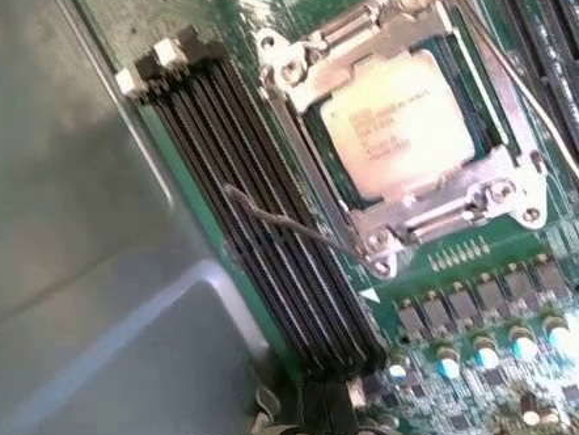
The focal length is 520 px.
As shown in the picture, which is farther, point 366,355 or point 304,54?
point 366,355

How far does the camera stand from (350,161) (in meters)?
0.18

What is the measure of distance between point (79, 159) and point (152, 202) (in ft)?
0.11

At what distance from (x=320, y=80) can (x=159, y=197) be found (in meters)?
0.08

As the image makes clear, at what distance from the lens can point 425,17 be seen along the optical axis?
164 millimetres

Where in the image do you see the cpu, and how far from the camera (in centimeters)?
[396,129], 17.6 centimeters

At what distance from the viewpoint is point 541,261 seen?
0.588 ft

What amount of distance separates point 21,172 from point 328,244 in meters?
0.11

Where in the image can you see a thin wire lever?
(548, 117)

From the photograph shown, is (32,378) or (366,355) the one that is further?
(366,355)

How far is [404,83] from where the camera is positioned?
0.559 ft

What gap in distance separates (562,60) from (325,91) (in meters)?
0.07

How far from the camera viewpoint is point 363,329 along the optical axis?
0.21 metres

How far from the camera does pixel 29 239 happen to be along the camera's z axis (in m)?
0.15

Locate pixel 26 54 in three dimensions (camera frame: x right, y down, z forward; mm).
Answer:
(-89, -55, 176)

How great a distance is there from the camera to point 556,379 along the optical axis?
195mm

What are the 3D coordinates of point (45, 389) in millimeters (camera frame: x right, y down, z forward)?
(-63, 45, 130)

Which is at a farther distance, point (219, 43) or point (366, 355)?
point (366, 355)

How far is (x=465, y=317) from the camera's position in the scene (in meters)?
0.19
